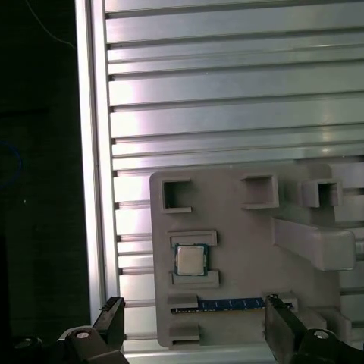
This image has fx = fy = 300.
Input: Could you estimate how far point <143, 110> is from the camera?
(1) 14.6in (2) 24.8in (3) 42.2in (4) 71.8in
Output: 1
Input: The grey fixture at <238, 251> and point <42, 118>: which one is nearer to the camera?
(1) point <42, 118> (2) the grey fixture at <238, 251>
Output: 2
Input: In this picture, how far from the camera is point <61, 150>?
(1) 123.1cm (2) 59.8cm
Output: 1
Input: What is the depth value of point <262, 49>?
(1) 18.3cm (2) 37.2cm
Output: 2
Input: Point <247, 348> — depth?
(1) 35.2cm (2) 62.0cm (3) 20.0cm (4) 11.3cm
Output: 1
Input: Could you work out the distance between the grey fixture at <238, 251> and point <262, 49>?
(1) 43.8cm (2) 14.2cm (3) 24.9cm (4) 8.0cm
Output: 3
